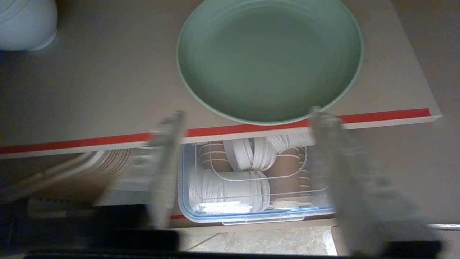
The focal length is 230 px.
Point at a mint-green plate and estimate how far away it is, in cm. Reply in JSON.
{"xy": [270, 59], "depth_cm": 29.0}
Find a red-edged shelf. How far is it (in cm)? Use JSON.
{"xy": [107, 138], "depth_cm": 26.2}
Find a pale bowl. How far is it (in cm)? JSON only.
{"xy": [26, 21], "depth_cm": 28.2}
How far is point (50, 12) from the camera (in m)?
0.301
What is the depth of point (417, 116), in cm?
23.3
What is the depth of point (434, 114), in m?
0.231
